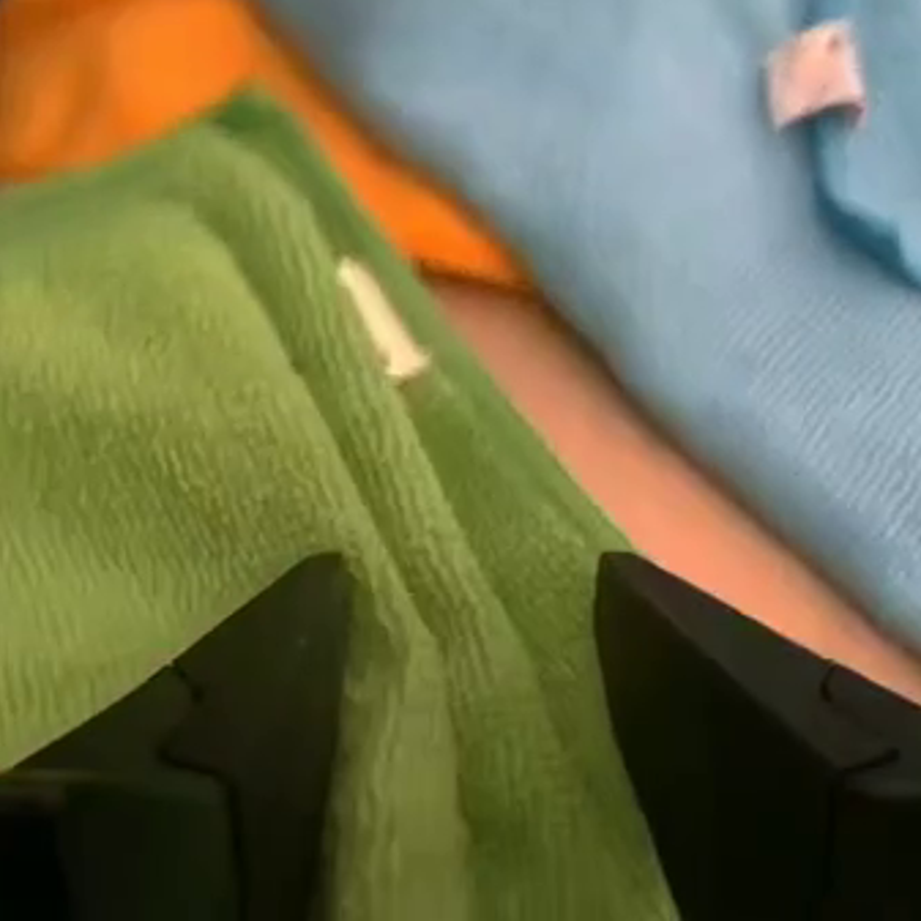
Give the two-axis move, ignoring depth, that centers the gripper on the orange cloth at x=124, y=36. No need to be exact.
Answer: Left by 6 centimetres, then up by 7 centimetres.
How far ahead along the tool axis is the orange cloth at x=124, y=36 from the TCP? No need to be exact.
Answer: 9 centimetres.
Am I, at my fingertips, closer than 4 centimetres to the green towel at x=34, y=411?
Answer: No.
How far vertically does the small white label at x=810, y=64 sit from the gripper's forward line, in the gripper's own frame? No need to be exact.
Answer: Up by 6 centimetres.
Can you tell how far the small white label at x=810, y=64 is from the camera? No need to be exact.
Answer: 18 centimetres.
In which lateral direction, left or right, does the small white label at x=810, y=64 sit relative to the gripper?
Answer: Right.
